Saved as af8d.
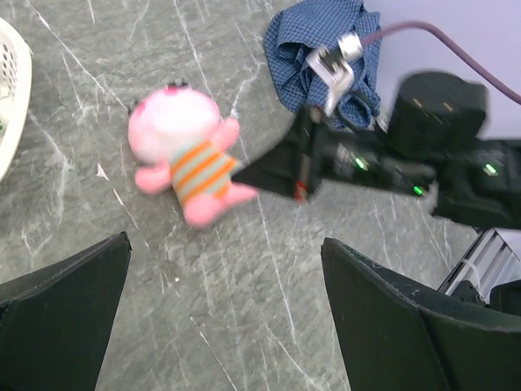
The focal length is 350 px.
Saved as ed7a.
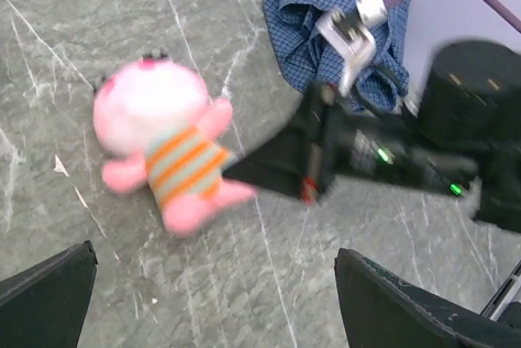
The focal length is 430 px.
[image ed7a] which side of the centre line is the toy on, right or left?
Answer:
left
